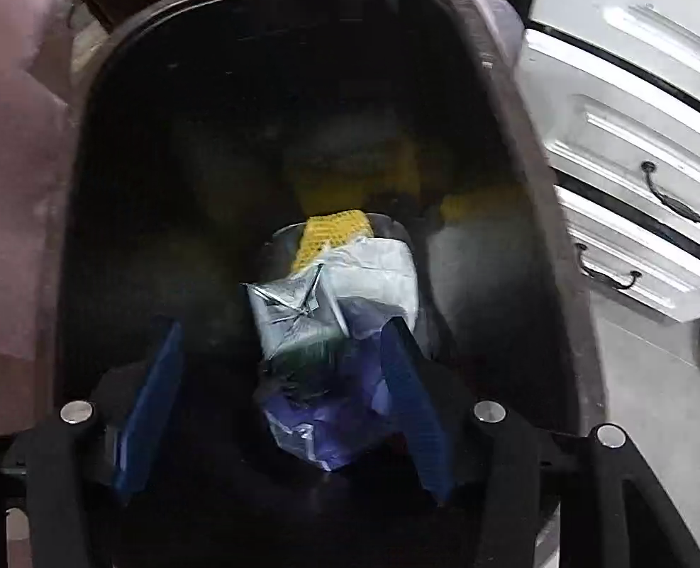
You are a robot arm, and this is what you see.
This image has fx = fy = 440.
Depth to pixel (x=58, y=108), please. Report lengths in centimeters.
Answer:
18.9
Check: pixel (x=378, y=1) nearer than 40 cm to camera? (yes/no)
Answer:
yes
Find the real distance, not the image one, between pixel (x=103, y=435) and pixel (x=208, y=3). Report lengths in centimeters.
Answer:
22.1
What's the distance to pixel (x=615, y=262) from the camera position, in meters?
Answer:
0.509
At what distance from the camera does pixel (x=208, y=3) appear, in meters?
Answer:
0.191
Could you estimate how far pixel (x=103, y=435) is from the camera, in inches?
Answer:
2.8
